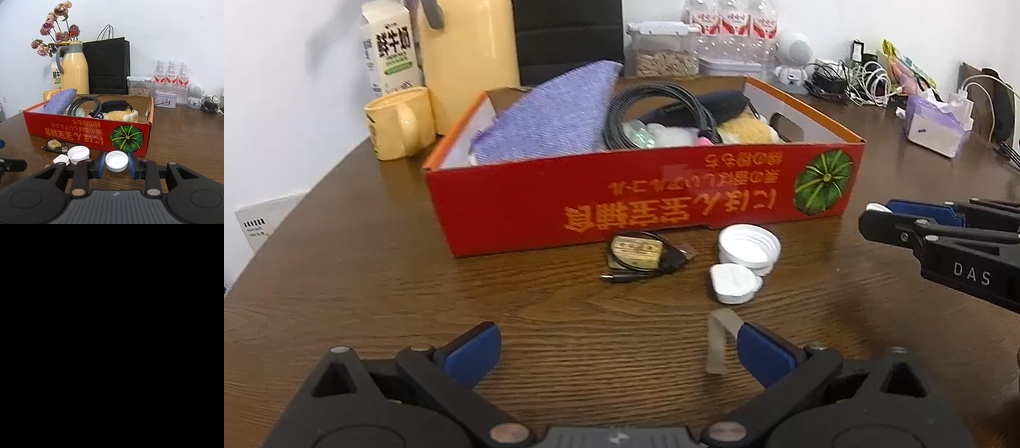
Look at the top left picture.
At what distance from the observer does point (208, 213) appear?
0.091 ft

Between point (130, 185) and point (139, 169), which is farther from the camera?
point (130, 185)

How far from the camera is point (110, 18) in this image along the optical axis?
629 mm

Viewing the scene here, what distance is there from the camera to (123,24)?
0.62 metres

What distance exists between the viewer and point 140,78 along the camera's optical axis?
0.55 meters

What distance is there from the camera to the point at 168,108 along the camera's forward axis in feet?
1.73

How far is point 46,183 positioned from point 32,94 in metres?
1.24

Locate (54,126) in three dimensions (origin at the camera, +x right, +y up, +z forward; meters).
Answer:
(-0.129, -0.031, 0.267)

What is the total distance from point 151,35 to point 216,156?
649 mm

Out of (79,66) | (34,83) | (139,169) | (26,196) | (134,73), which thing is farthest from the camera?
(34,83)

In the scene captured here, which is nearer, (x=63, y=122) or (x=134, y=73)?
(x=63, y=122)

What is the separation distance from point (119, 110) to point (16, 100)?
1.42 m

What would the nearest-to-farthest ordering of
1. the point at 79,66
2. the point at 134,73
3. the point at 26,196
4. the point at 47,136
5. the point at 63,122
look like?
the point at 26,196
the point at 63,122
the point at 47,136
the point at 79,66
the point at 134,73

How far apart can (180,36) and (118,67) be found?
0.40m

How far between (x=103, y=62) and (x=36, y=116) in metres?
0.46

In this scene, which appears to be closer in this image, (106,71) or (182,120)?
(182,120)

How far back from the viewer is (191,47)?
1.743ft

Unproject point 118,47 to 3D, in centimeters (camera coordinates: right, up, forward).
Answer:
(2.9, 31.8, 56.8)

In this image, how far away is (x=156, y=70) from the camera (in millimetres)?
616

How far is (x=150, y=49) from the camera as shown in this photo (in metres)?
0.62

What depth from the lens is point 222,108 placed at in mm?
489

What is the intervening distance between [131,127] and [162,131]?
16.3 cm

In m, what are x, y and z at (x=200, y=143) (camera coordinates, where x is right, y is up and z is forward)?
(0.220, -0.073, 0.258)
